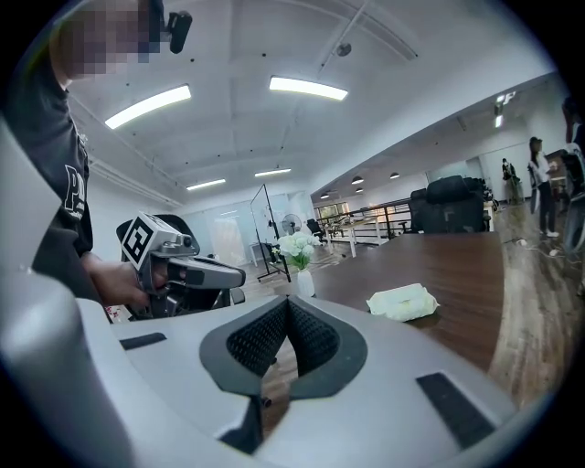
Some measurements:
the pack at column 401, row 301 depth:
28 cm
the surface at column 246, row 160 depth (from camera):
457 cm
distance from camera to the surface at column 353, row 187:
532 cm
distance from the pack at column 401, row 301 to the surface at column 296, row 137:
481 cm
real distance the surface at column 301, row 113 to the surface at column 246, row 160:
255 cm
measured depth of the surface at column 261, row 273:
349 cm
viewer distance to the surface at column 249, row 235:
480 cm
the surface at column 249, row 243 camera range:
478 cm
